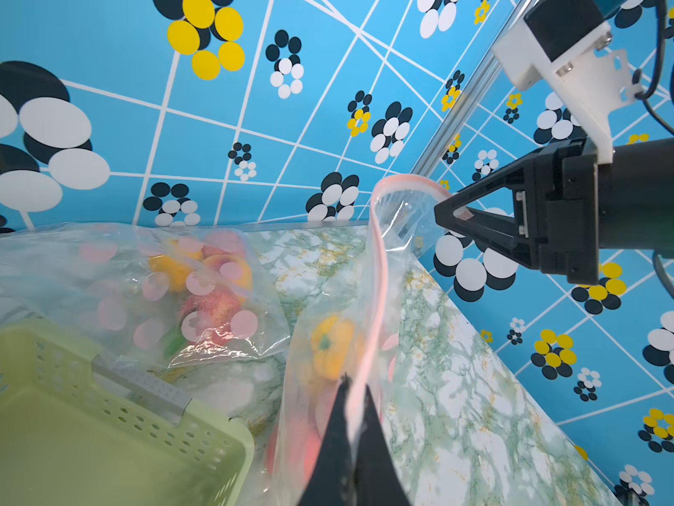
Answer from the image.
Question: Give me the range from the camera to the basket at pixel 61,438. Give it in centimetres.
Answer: The camera is 26 centimetres from the basket at pixel 61,438.

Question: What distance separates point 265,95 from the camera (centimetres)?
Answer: 42 centimetres or so.

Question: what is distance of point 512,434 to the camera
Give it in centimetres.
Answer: It's about 49 centimetres away.

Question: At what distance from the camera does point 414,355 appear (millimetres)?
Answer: I'd estimate 519 millimetres.

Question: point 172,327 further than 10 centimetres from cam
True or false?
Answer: true

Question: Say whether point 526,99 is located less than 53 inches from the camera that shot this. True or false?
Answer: true

